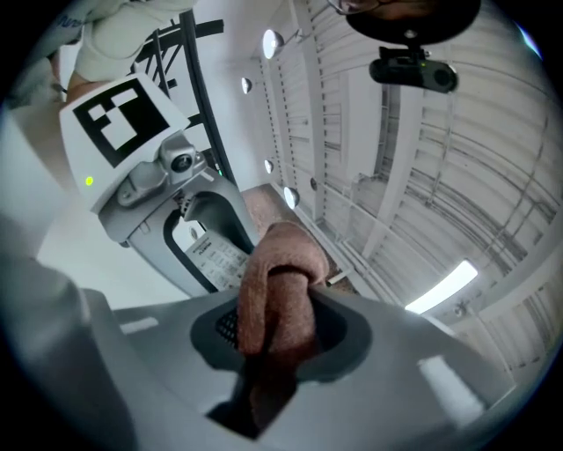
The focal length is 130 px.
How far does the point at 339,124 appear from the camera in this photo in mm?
2052

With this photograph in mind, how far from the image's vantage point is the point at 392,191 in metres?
1.40

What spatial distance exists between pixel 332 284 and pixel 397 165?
236.6cm

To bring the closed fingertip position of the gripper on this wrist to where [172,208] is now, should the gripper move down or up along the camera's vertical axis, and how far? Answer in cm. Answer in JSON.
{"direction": "up", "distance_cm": 6.3}

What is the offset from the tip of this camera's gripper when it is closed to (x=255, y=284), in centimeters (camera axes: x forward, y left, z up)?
(-3.5, 0.9, 1.6)

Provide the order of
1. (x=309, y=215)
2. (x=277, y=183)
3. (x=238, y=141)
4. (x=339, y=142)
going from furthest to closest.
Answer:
1. (x=277, y=183)
2. (x=238, y=141)
3. (x=309, y=215)
4. (x=339, y=142)

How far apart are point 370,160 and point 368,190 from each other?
68.7cm

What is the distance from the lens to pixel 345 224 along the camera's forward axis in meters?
2.59

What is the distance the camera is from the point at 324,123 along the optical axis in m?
2.41

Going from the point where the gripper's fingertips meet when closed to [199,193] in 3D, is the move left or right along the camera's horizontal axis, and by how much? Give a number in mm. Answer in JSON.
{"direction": "left", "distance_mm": 73}

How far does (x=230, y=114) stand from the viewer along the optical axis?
413.0cm

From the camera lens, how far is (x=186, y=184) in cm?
10.3

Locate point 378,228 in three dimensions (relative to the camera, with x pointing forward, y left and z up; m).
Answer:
(1.826, -1.504, -0.130)

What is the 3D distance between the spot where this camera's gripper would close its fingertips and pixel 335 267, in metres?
3.11

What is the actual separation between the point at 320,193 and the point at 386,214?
1.94 meters

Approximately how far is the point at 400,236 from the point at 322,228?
2.23 m

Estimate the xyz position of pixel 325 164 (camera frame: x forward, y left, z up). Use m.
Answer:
(2.964, -1.028, 1.340)

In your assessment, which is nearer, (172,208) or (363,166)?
(172,208)

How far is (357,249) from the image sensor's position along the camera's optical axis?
2.81 m

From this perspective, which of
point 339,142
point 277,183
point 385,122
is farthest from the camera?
point 277,183

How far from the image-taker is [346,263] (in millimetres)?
2690

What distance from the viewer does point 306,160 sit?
375.7 centimetres

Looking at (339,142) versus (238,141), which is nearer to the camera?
(339,142)

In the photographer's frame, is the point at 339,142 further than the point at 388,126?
Yes

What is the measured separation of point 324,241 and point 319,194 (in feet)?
4.10

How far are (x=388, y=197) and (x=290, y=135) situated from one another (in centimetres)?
373.8

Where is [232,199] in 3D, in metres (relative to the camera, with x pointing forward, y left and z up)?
(0.137, 0.054, 0.022)
